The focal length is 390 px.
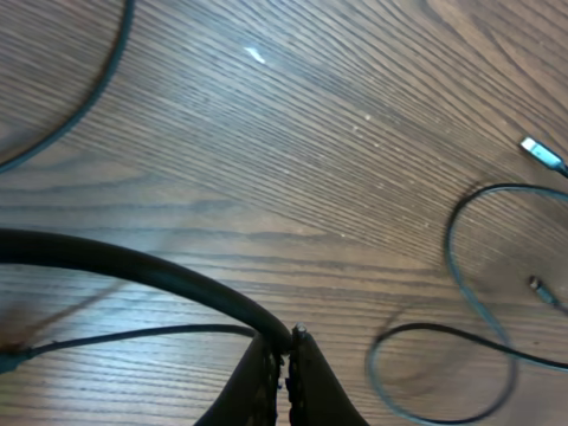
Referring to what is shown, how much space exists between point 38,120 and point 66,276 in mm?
86

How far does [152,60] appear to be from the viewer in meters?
0.193

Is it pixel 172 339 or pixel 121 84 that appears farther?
pixel 172 339

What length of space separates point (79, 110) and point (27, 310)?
11.8 cm

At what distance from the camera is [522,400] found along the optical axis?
1.346 feet

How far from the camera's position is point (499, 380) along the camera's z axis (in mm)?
384

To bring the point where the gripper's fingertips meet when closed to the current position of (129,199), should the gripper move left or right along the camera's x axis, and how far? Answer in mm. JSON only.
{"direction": "left", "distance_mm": 86}

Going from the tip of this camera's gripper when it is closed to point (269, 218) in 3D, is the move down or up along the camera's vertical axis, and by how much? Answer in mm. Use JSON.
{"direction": "up", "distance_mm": 31}

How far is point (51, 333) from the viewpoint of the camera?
0.742 ft

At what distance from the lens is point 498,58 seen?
0.832 ft

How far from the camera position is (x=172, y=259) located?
9.19 inches

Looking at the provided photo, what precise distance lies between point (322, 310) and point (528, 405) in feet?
1.023

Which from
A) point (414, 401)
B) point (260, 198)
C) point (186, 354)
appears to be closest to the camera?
point (260, 198)

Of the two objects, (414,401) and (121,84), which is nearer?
(121,84)

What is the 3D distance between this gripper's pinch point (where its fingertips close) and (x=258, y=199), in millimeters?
148

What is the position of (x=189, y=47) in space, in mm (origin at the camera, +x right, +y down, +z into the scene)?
(-48, -84, 196)

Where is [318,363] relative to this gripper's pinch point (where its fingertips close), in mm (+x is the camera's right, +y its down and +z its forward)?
(6, -5, -23)

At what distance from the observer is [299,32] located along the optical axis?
0.689ft

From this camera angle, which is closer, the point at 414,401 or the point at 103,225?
the point at 103,225

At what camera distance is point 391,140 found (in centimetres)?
25.0

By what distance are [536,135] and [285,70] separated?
20.5cm

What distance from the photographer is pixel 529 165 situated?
0.967 feet

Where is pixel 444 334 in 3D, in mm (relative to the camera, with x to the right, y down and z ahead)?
(141, 106, 333)

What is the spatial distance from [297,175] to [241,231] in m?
0.049

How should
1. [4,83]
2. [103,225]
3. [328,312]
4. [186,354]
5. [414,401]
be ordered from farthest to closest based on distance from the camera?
1. [414,401]
2. [328,312]
3. [186,354]
4. [103,225]
5. [4,83]

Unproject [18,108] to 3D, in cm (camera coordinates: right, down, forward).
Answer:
(-12.6, -5.0, 18.3)

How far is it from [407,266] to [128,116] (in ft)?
0.716
